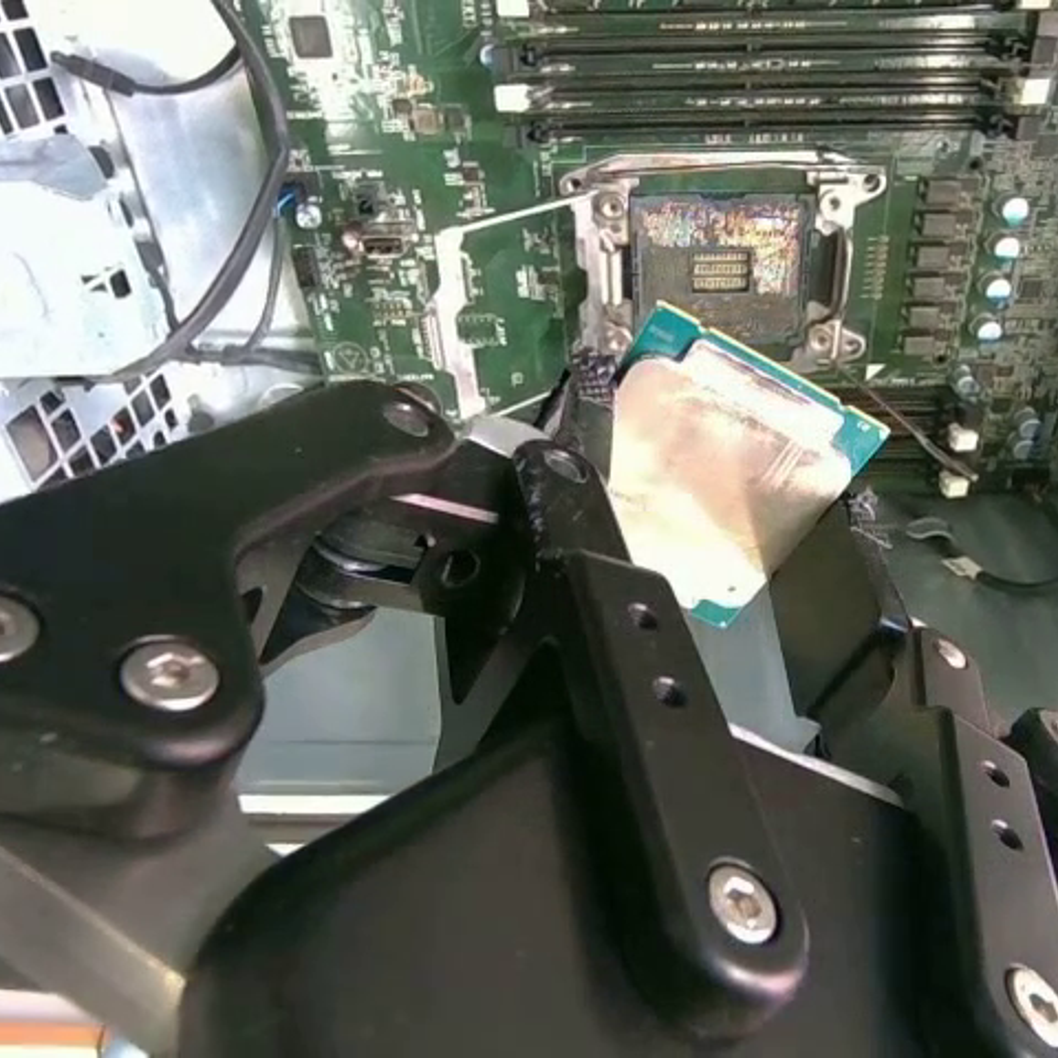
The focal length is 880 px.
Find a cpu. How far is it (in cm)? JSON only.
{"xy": [735, 472], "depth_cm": 14.2}
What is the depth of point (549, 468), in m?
0.116
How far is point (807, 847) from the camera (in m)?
0.077
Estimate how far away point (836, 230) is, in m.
0.281
